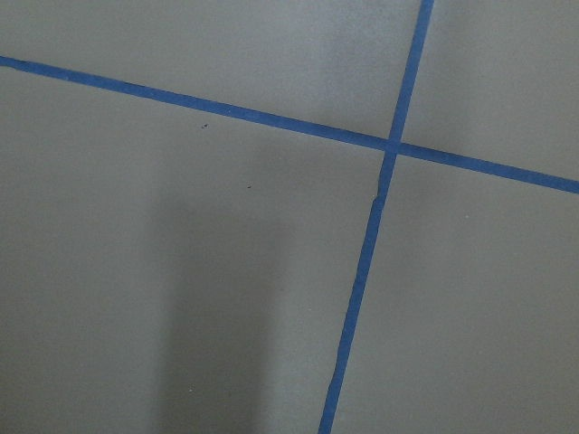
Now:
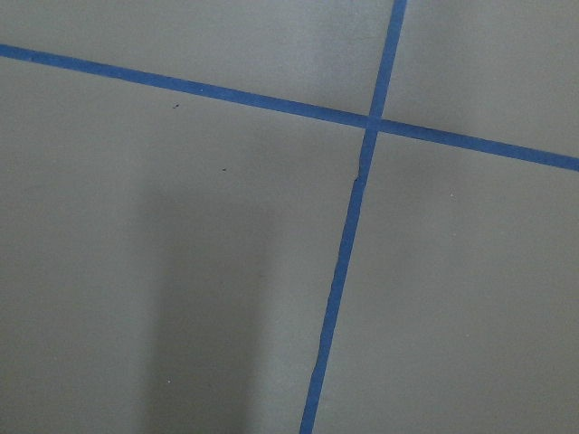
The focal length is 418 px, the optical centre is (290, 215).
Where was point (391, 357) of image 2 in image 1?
[405, 372]
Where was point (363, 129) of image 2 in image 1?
[382, 152]
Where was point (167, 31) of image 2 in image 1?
[198, 54]
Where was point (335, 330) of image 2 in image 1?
[352, 344]
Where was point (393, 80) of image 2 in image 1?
[412, 105]
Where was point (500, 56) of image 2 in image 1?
[515, 85]
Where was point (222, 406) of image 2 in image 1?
[240, 415]
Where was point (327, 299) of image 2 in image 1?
[345, 314]
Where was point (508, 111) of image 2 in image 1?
[522, 138]
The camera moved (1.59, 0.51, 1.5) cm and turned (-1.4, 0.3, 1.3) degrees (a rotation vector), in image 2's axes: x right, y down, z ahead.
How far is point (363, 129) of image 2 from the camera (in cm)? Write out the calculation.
Same point in image 1: (382, 152)
Lens distortion: small
With the camera's turn undone = (382, 152) rotated by (1.4, -0.3, -1.3) degrees = (379, 140)
Disparity in x = 379 − 363 = 16 px
Pixels from centre = 379 − 290 = 89 px
Depth = (focal length × move right − pixels from centre × move ahead) / disparity = (418 × 1.59 − 89 × 1.5) / 16 = (664.62 − 133.5) / 16 = 531.12 / 16 = 33.2 cm
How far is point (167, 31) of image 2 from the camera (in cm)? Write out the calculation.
Same point in image 1: (198, 54)
Lens distortion: small
With the camera's turn undone = (198, 54) rotated by (1.4, -0.3, -1.3) degrees = (191, 44)
Disparity in x = 191 − 167 = 24 px
Pixels from centre = 191 − 290 = -99 px
Depth = (focal length × move right − pixels from centre × move ahead) / disparity = (418 × 1.59 − (-99) × 1.5) / 24 = (664.62 − (-148.5)) / 24 = 813.12 / 24 = 33.9 cm
